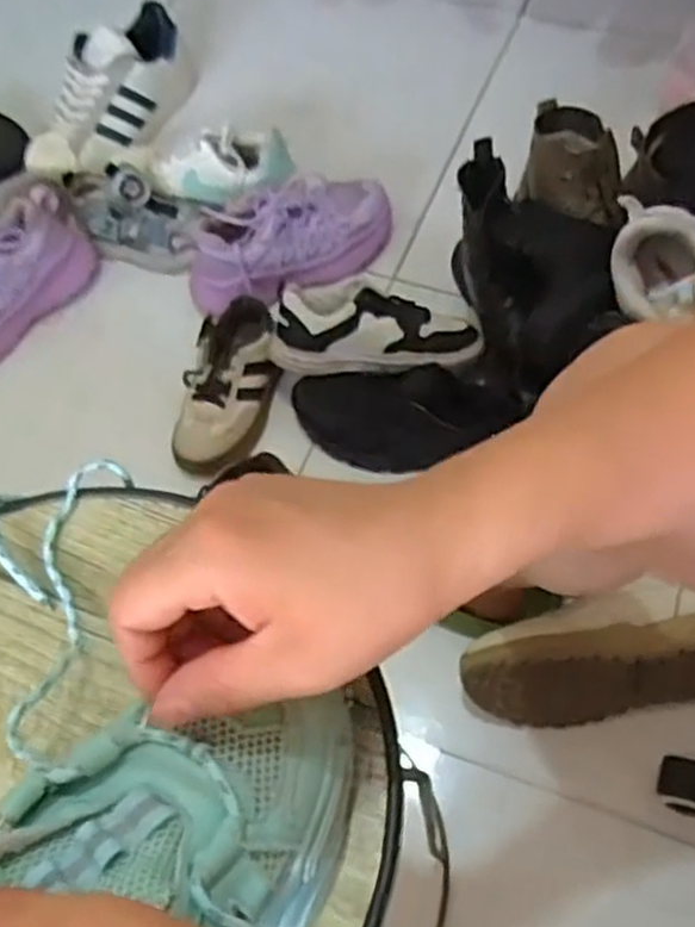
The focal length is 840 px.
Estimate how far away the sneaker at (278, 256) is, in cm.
96.8
